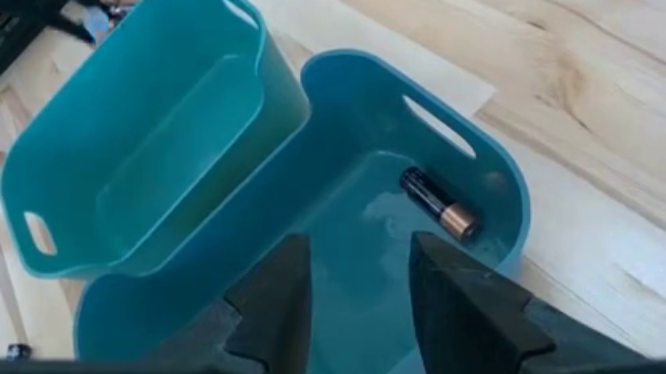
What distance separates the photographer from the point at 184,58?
0.397 m

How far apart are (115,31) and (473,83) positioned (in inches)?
9.80

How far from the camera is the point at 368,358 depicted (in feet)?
0.867

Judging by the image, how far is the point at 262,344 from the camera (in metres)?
0.062

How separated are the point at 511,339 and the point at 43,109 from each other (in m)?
0.378

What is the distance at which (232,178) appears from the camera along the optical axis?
30.8 cm

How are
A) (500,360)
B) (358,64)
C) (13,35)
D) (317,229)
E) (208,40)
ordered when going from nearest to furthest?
(500,360) < (358,64) < (317,229) < (208,40) < (13,35)

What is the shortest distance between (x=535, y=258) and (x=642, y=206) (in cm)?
5.2

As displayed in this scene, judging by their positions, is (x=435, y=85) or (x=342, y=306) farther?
(x=435, y=85)

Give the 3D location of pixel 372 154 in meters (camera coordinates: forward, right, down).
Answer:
(0.307, 0.023, -0.019)

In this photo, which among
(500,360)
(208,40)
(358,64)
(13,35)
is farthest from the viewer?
(13,35)

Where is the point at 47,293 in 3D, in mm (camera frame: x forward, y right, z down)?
(398, -226, 84)

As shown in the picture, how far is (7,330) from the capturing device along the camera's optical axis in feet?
1.317

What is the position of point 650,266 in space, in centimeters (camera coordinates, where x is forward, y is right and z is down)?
(23.1, 13.7, 3.4)

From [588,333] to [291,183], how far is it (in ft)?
0.777

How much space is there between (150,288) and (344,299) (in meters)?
0.107

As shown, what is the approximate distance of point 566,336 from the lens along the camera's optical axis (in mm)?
65

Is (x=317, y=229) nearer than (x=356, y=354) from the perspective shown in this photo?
No

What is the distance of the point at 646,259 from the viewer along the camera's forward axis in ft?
0.764

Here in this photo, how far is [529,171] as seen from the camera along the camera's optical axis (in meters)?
0.272

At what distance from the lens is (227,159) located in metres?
0.301

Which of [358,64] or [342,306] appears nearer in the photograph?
[358,64]

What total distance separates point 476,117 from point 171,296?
203 mm
